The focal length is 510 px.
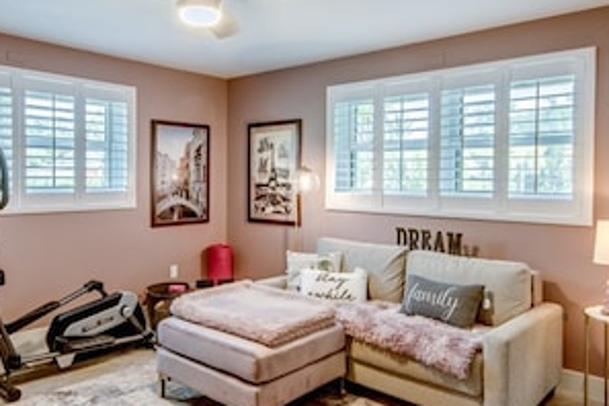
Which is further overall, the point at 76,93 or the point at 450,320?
the point at 76,93

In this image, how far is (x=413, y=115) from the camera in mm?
4315

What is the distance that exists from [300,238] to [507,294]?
2182 mm

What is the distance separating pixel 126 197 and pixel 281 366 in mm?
2598

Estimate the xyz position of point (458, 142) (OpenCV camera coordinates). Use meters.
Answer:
(1.18, -0.48, 4.06)

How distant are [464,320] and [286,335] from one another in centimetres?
114

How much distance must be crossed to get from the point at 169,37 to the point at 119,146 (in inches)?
48.0

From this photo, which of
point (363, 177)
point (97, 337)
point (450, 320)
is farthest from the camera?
point (363, 177)

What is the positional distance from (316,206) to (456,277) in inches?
67.6

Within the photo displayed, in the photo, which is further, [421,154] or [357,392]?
[421,154]

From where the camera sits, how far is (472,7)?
135 inches

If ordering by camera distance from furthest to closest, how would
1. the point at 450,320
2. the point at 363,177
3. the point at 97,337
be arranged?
1. the point at 363,177
2. the point at 97,337
3. the point at 450,320

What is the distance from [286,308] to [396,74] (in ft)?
7.43

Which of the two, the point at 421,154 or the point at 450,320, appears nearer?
the point at 450,320

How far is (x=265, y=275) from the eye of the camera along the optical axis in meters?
5.44

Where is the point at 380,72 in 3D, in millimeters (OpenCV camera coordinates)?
(645, -1149, 4514)

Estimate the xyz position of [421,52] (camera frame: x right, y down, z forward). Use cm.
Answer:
(95, -125, 428)

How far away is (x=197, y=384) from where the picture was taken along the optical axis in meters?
3.08

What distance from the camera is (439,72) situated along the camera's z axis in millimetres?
4147

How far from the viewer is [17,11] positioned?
334 cm

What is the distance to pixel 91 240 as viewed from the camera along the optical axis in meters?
4.48

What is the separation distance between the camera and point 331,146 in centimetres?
484

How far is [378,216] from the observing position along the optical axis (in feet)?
15.0
